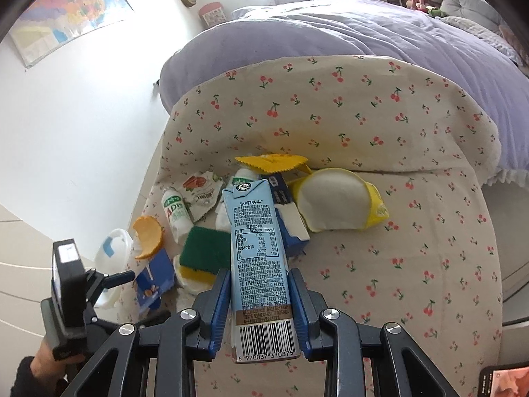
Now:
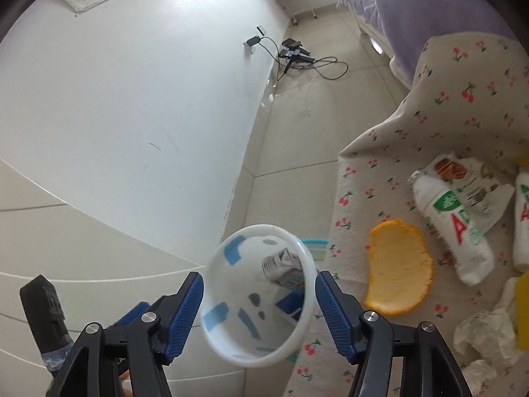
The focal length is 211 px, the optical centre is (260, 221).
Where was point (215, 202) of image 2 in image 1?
[117, 222]
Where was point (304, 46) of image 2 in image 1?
hidden
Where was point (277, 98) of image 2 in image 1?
hidden
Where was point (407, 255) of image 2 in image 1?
[152, 232]
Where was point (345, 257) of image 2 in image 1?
[138, 239]
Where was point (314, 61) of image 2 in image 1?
hidden
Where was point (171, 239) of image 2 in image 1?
[85, 249]
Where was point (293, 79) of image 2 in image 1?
hidden
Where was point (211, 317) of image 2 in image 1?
hidden
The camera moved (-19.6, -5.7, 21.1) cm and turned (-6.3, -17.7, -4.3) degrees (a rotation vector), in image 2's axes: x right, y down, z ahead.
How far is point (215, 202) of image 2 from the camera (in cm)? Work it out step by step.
Same point in image 1: (117, 222)
Lens distortion: too large to triangulate
Depth by eye ≈ 65.7 cm
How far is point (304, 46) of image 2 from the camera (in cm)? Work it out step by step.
Same point in image 1: hidden, so can't triangulate
Depth by eye ≈ 121.2 cm
